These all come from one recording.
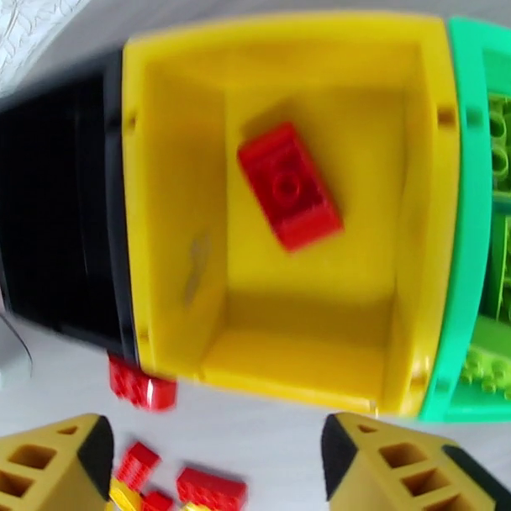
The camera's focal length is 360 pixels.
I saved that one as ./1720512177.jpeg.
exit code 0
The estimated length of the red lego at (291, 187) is 58 mm.
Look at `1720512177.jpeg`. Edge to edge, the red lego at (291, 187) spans 32 mm.
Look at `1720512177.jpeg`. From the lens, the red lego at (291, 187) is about 165 mm away.
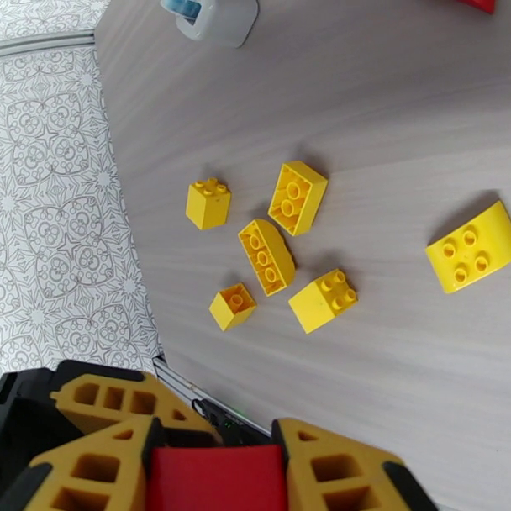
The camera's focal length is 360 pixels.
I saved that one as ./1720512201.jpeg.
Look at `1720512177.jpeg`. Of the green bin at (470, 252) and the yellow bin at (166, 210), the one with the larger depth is the yellow bin.
